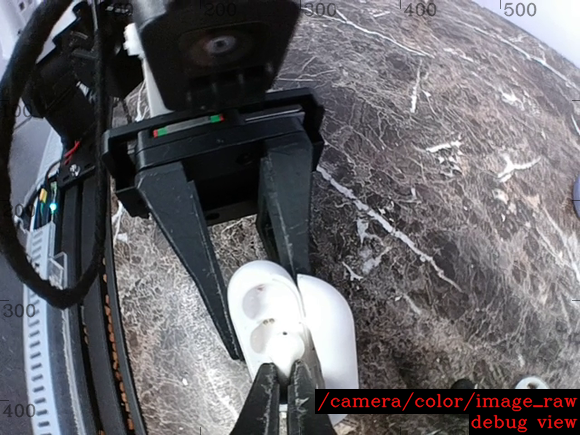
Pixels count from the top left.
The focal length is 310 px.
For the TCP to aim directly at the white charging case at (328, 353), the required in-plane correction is 14 millimeters right and 11 millimeters up.
